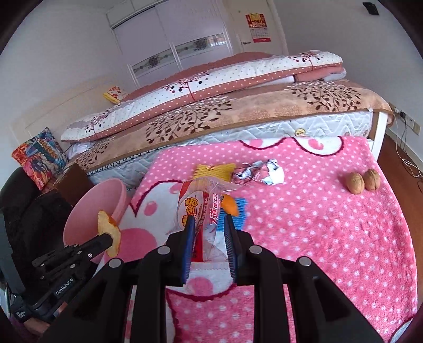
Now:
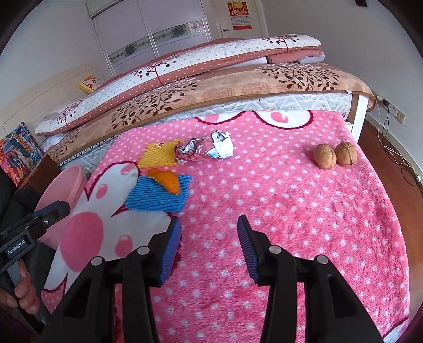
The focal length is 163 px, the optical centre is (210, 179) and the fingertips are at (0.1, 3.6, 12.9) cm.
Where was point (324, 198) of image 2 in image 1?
[354, 219]
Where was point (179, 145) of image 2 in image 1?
[236, 172]
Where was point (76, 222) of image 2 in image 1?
[125, 237]
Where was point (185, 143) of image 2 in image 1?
[241, 170]
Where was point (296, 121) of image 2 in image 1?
[330, 148]
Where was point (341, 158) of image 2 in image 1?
[368, 184]
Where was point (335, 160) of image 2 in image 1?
[363, 186]
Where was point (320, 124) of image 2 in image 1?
[350, 151]
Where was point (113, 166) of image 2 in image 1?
[160, 183]
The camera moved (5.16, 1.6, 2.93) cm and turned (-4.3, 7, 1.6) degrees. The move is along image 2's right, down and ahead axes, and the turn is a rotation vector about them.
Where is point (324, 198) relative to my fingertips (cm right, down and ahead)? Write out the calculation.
Match in image 1: (354, 219)
Lens distortion: too large to triangulate
Depth ≈ 15.6 cm
Right of the camera ≈ 13.4 cm
Down from the camera ≈ 2.3 cm
From the fingertips = (right, down, depth) - fingertips = (13.4, 2.3, 15.6) - (0.1, 3.6, 12.9) = (13.3, -1.3, 2.7) cm
Between the fingers? no
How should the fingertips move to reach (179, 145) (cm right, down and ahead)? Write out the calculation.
Match in image 1: (236, 172)
Lens distortion: small
With the camera's turn undone = (236, 172) rotated by (4.3, -7, -1.6) degrees = (216, 159)
Parallax in x = 216 - 179 = 37 px
Pixels from centre = 216 - 210 = 6 px
Depth = (focal length * move right - pixels from centre * move ahead) / parallax = (163 * 5.16 - 6 * 2.93) / 37 = (841.08 - 17.58) / 37 = 823.5 / 37 = 22.3 cm
Right of the camera = (x - centre x) * depth / focal length = (179 - 210) * 22.3 / 163 = -4.2 cm
Down from the camera = (y - centre y) * depth / focal length = (145 - 179) * 22.3 / 163 = -4.7 cm
From the fingertips = (right, down, depth) - fingertips = (-4.2, -4.7, 22.3) - (0.1, 3.6, 12.9) = (-4.3, -8.3, 9.4) cm
Between the fingers? no
